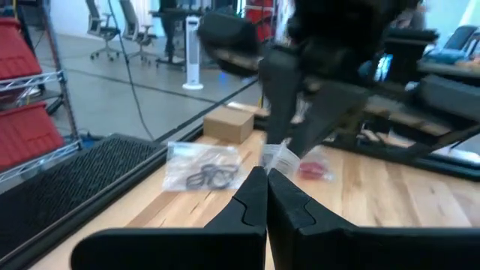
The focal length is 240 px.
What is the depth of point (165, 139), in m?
2.267
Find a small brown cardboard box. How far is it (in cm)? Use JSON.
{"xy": [227, 122], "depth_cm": 61.8}
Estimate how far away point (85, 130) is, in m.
2.181
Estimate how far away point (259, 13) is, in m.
4.119
